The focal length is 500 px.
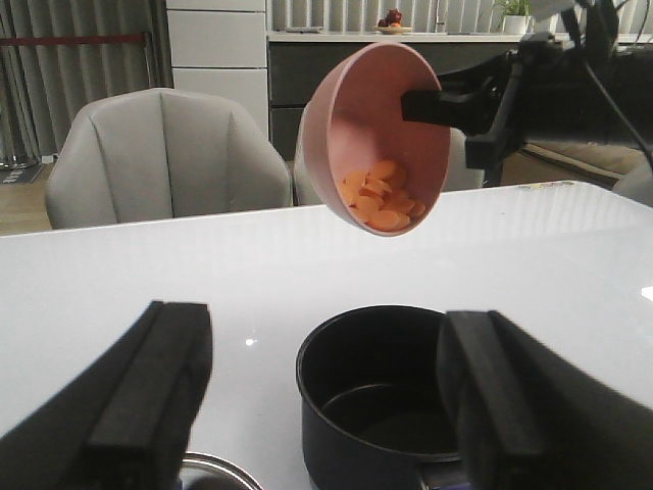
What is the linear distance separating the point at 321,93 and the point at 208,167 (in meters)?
0.84

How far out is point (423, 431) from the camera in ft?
1.44

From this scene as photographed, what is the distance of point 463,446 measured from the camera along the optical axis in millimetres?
92

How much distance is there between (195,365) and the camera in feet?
0.30

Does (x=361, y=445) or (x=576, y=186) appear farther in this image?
(x=576, y=186)

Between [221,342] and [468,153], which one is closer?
[468,153]

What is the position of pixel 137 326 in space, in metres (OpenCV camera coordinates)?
(-0.036, 0.019, 0.094)

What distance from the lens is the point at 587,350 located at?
549 mm

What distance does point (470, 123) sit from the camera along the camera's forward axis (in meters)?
0.35

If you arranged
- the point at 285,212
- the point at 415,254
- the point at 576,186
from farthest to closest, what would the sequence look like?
the point at 576,186 → the point at 285,212 → the point at 415,254

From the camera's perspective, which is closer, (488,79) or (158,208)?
(488,79)

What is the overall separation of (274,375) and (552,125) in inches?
13.45

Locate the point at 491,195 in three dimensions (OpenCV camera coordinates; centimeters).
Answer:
(33.0, -5.4, 101.0)

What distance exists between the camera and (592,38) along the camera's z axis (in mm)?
297

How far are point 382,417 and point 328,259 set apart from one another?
314mm

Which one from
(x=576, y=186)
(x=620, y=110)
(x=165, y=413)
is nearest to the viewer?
(x=165, y=413)

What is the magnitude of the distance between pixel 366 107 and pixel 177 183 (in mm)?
828

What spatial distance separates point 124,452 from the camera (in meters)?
0.07

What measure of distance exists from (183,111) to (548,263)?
0.81m

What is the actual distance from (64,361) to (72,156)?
0.57m

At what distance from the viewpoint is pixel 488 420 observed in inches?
3.16

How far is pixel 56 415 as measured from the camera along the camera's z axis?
0.235 ft

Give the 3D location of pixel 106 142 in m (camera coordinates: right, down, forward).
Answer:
(-0.453, -0.164, 1.033)
